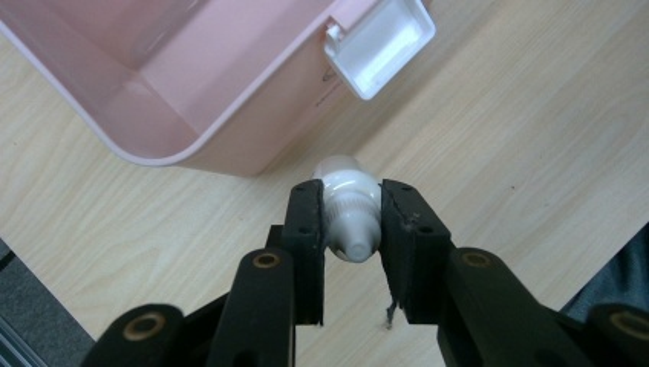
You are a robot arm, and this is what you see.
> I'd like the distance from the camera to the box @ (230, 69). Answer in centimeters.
25.3
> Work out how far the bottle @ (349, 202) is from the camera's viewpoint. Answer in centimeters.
9.6
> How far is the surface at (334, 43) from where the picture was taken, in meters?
0.128
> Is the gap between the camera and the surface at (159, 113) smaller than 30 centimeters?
yes
